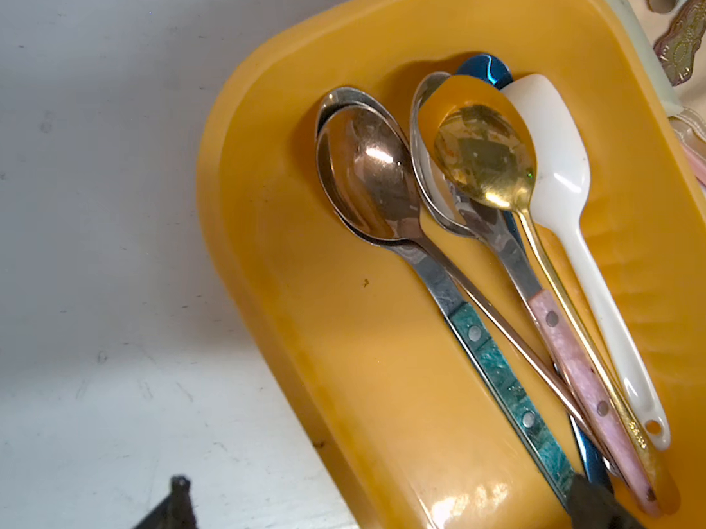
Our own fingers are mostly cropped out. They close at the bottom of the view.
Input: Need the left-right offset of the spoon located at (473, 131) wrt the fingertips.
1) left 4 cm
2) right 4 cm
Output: 2) right 4 cm
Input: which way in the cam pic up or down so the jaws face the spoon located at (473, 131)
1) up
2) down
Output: 1) up
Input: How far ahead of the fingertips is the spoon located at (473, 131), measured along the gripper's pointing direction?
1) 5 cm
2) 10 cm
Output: 2) 10 cm
